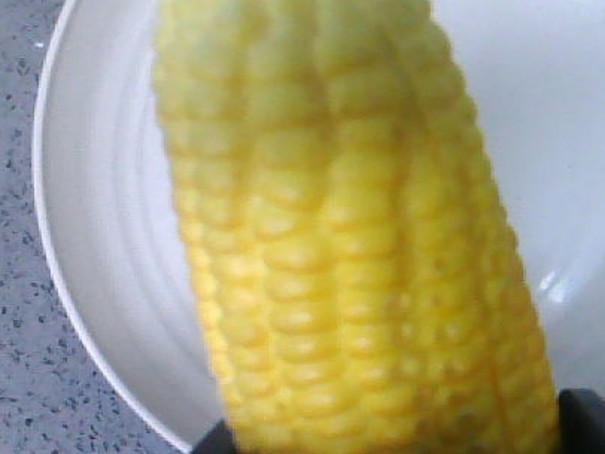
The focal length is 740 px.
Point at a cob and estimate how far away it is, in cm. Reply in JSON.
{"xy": [365, 305], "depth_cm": 8.5}
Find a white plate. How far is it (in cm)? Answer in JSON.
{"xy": [604, 45], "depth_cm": 20.8}
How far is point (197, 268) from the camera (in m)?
0.090
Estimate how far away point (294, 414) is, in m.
0.089
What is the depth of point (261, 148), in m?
0.080
